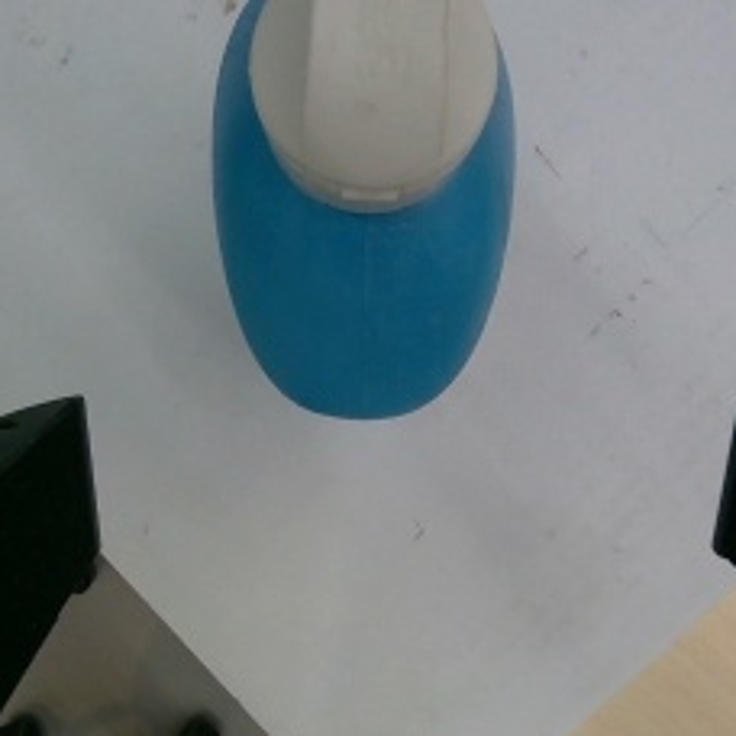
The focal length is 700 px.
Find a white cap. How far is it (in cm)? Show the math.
Position in the image: (372, 69)
Edge pixels: (256, 106), (492, 106)
Apparent size = 492 − 256 = 236 px
Actual size ≈ 3.1 cm
Depth = focal length × actual size / apparent size = 700 × 3.1 / 236 = 9.2 cm
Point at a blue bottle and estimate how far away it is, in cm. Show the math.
Position in the image: (363, 266)
Edge pixels: (217, 209), (508, 209)
Apparent size = 508 − 217 = 291 px
Actual size ≈ 5.0 cm
Depth = focal length × actual size / apparent size = 700 × 5.0 / 291 = 12.0 cm
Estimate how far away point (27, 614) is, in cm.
8.0
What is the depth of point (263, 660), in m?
0.285
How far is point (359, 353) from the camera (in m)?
0.123
